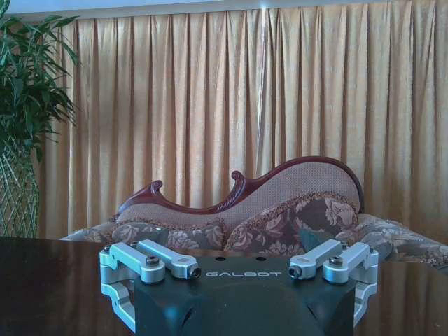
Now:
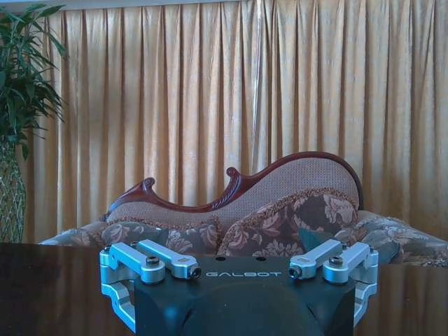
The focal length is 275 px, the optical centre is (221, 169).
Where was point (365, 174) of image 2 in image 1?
[366, 178]
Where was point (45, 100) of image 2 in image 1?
[58, 105]
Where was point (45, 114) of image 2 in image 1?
[58, 119]
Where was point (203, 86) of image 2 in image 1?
[209, 92]
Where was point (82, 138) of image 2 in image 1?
[93, 142]
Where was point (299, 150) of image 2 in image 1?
[302, 154]
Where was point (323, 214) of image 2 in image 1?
[324, 216]
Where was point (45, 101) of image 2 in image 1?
[59, 106]
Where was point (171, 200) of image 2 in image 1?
[178, 202]
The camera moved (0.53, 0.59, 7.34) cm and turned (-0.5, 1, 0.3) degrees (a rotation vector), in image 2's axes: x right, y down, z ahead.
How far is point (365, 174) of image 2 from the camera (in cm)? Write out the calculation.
Same point in image 1: (366, 178)
Lens distortion: small
With the camera's turn undone = (366, 178) rotated by (0.5, -1, -0.3) degrees = (360, 175)
Parallax in x = 360 - 365 = -5 px, too small to triangulate
Depth ~ 219.9 cm
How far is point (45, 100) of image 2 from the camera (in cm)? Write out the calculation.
Same point in image 1: (58, 105)
Lens distortion: small
With the camera's turn undone = (58, 105) rotated by (0.5, -1, -0.3) degrees = (51, 103)
Parallax in x = 51 - 45 = 6 px, too small to triangulate
Depth ~ 203.4 cm
